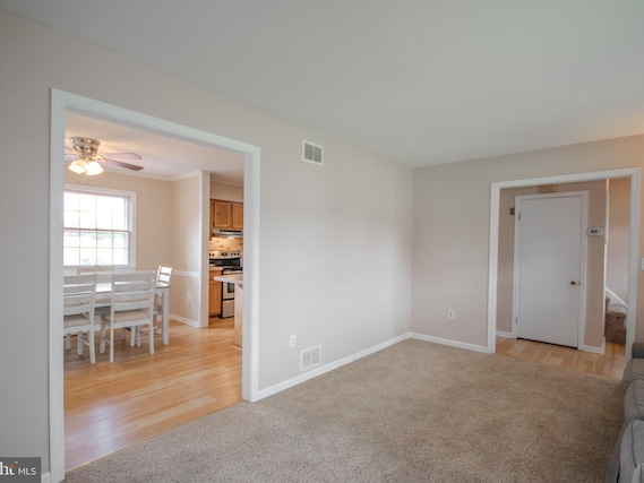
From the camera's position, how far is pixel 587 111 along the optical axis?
9.38 feet

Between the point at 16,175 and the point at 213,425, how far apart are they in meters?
2.06

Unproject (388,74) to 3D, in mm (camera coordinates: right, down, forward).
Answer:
(470, -1176, 2340)

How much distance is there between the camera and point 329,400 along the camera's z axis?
9.69ft

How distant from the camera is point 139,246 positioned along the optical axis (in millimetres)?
5888

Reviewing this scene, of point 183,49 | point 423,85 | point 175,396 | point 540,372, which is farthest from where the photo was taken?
point 540,372

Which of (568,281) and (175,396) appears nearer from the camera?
(175,396)

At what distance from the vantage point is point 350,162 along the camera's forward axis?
4.00m

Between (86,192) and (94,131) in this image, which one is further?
(86,192)

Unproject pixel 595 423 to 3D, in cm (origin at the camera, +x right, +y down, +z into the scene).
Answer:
(214, 142, 259)

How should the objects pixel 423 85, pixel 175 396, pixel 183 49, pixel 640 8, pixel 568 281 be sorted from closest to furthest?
pixel 640 8
pixel 183 49
pixel 423 85
pixel 175 396
pixel 568 281

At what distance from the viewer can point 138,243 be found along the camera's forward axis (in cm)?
587

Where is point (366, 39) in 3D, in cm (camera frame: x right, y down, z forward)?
(26, -118, 194)

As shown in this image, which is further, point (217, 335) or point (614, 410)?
point (217, 335)

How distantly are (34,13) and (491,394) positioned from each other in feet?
14.0

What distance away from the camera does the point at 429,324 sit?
16.1 feet

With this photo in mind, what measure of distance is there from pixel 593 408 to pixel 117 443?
377 cm

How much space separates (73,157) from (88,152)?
157cm

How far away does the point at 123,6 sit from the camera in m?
1.69

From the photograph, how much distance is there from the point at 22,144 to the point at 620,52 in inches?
137

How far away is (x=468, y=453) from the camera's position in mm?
2208

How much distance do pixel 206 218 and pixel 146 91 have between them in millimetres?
3472

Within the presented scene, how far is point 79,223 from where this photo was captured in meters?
5.26
